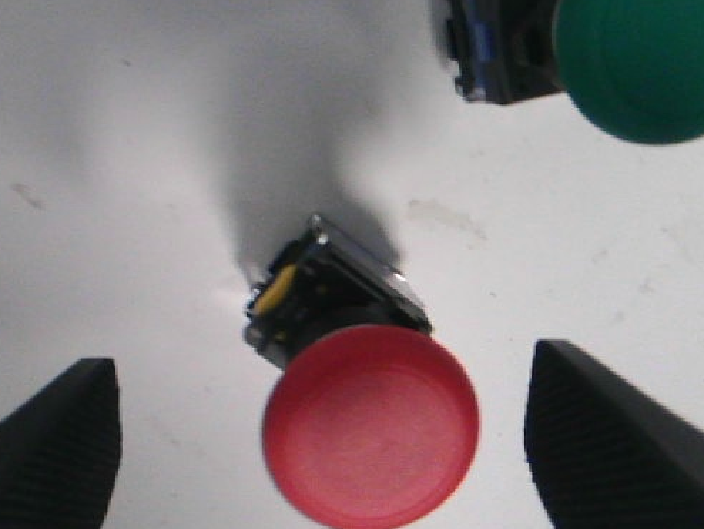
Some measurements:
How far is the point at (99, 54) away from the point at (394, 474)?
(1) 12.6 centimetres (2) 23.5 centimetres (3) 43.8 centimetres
(1) 12.6 centimetres
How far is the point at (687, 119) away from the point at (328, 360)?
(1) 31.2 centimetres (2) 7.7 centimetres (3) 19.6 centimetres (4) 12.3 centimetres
(2) 7.7 centimetres
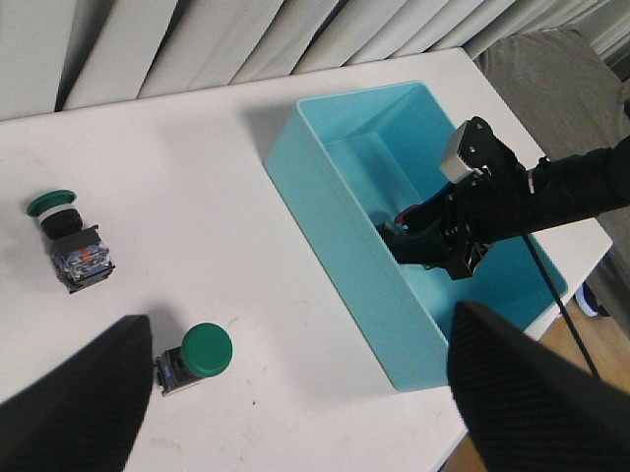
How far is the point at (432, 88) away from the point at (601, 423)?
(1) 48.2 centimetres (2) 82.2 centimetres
(2) 82.2 centimetres
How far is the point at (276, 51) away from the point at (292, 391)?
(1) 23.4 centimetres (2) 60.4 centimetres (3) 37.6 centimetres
(3) 37.6 centimetres
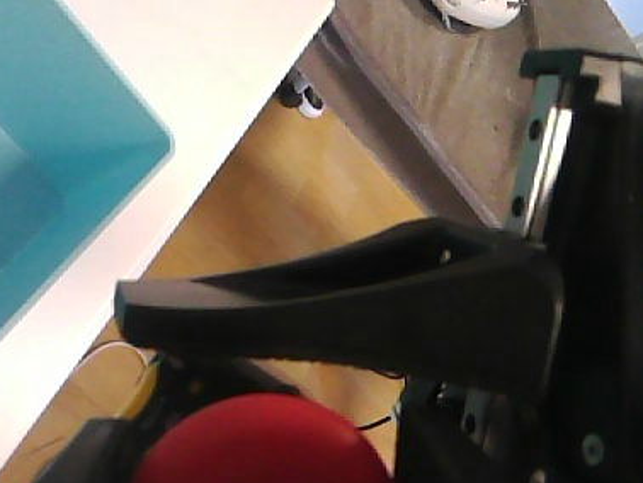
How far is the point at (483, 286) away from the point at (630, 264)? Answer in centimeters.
2.8 centimetres
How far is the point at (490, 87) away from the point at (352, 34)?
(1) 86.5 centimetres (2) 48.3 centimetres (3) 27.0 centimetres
(3) 27.0 centimetres
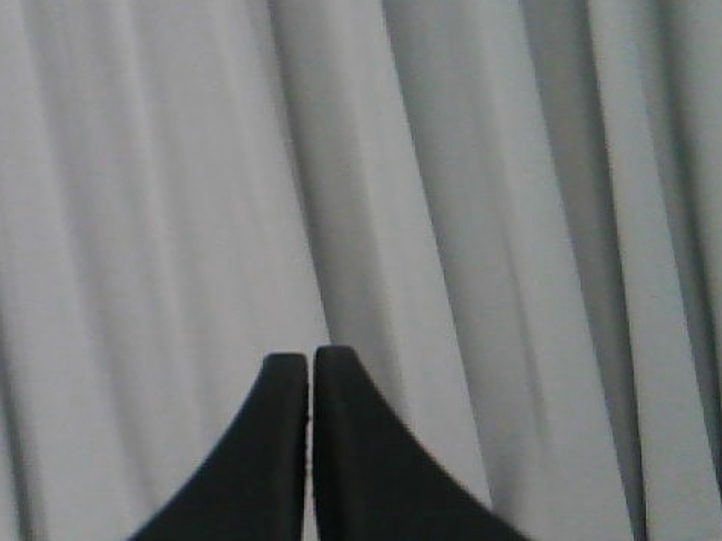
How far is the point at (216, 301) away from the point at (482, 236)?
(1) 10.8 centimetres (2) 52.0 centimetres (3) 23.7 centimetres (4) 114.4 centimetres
(3) 23.7 centimetres
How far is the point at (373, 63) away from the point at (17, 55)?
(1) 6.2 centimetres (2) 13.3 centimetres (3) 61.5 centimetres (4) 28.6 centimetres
(4) 28.6 centimetres
